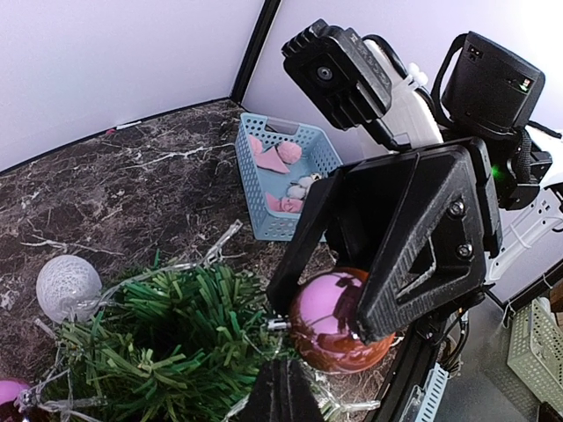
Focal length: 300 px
**Question:** With the gripper camera view in mind, would the small pink bauble at (290, 151) be wider than 3 cm?
**Answer:** Yes.

**Question:** Looking through the camera, how would the blue basket at (270, 224) have to move, left/right, up/down and forward/back, to end up at the small pink bauble at (290, 151)? Round it.
**Answer:** Right: 4 cm; up: 16 cm; forward: 20 cm.

**Question:** With respect to the blue basket at (270, 224), what is the relative position of the shiny purple-red bauble at (323, 308) along the camera's left/right, up/down and forward/back axes? Round it.
**Answer:** Right: 3 cm; down: 2 cm; back: 37 cm.

